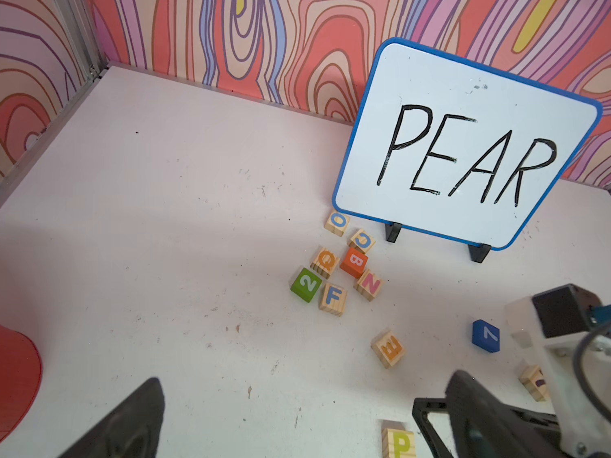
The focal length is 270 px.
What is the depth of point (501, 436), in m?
0.069
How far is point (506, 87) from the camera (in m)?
0.333
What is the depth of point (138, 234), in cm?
35.0
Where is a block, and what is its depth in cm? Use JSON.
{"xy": [307, 281], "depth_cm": 34.9}
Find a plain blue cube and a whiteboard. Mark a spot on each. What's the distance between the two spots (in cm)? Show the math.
Plain blue cube: pixel (484, 330), depth ≈ 37.0 cm
Whiteboard: pixel (467, 137), depth ≈ 36.2 cm
Offset in the image plane ≈ 24.4 cm
Depth offset = 37.0 − 36.2 = 0.8 cm
Distance = √(offset in the image plane² + depth offset²) = √(24.4² + 0.8²) = 24.4 cm
